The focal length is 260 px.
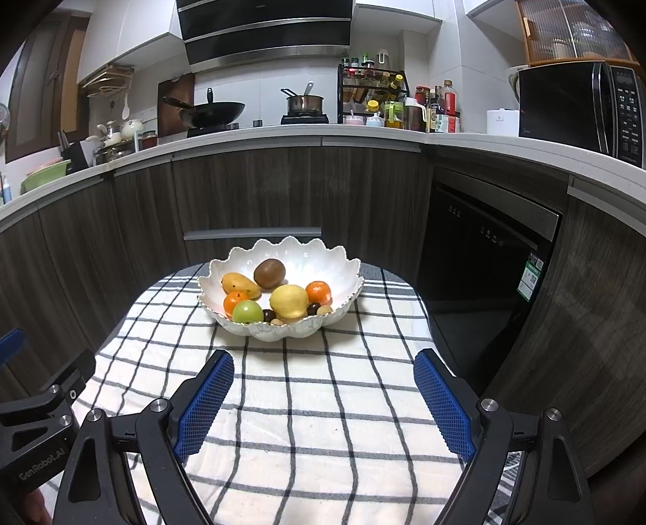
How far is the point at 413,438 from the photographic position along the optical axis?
0.222m

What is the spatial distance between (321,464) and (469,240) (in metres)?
0.630

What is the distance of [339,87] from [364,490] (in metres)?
1.458

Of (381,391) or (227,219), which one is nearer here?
(381,391)

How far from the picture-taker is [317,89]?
1.192 meters

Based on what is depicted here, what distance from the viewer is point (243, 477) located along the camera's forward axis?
181 millimetres

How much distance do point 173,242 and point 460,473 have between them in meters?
1.189

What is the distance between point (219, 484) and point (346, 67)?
138.2 cm

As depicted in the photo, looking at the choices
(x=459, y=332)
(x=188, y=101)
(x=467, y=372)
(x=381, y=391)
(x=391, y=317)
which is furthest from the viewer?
(x=188, y=101)

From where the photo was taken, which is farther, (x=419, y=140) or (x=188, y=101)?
(x=188, y=101)

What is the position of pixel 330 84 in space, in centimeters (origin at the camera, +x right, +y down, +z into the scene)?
(3.8, -99.3, 117.7)

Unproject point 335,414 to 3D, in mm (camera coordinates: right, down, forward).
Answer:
(15, 176, 260)

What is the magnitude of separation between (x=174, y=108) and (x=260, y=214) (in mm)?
1045

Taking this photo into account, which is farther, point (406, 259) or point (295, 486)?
point (406, 259)

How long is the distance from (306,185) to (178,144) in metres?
0.531

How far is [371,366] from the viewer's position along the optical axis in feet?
1.074

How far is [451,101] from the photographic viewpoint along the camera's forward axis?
0.736 metres

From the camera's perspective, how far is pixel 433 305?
2.828 ft

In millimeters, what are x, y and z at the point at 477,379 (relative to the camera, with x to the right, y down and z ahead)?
(402, 296, 524)

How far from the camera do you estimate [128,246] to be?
38.82 inches

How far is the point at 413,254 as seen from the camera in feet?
3.316

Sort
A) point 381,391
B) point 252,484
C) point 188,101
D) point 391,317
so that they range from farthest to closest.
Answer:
point 188,101
point 391,317
point 381,391
point 252,484

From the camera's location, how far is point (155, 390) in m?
0.266
